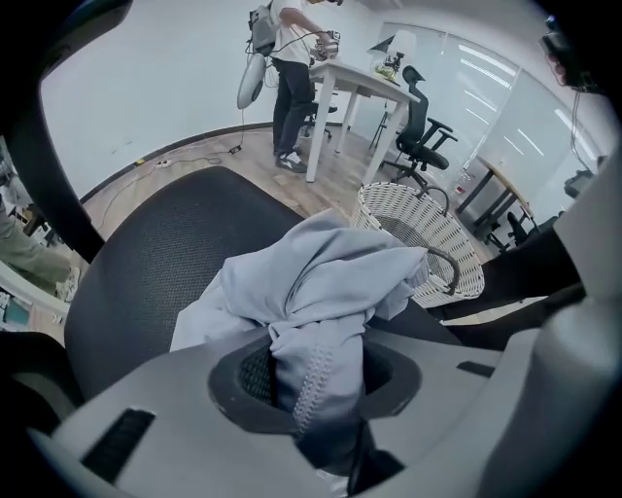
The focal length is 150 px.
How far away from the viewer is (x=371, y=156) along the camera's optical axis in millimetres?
1764

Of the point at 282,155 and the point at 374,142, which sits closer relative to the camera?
the point at 282,155

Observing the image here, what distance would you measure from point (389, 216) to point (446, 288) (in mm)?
378

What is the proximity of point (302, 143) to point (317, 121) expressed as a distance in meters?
1.05

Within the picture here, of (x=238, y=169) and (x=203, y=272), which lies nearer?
(x=203, y=272)

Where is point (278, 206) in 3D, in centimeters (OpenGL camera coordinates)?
(-4.4, 6.1, -19.3)

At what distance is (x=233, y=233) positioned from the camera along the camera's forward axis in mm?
157

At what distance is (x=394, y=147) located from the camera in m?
2.13

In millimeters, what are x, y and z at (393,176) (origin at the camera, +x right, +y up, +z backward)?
(960, 882, -1488)

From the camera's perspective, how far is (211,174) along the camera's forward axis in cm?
18.2

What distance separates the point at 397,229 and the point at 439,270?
9.35 inches

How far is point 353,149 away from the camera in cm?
176.5

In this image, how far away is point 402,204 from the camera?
48.3 centimetres

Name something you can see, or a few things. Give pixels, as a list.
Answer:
- garment (316,293)

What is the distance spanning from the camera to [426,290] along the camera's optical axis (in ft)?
0.88

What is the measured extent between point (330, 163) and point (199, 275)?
5.000ft

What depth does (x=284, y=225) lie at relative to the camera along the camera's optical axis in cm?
18.0
